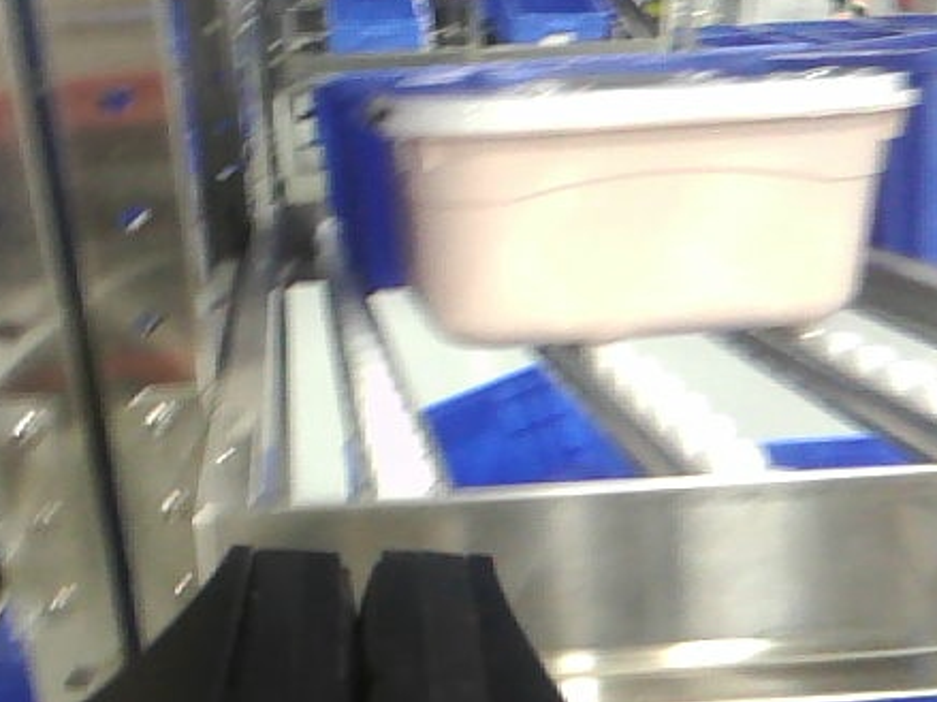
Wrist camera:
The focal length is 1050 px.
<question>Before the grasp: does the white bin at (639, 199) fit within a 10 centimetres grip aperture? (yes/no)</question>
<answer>no</answer>
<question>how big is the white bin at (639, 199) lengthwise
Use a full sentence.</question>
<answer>A ruler laid along the white bin at (639, 199) would read about 11.7 inches.</answer>
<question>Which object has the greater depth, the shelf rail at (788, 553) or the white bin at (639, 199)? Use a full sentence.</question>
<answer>Ranking the shelf rail at (788, 553) and the white bin at (639, 199) by depth, the farther comes out as the white bin.</answer>
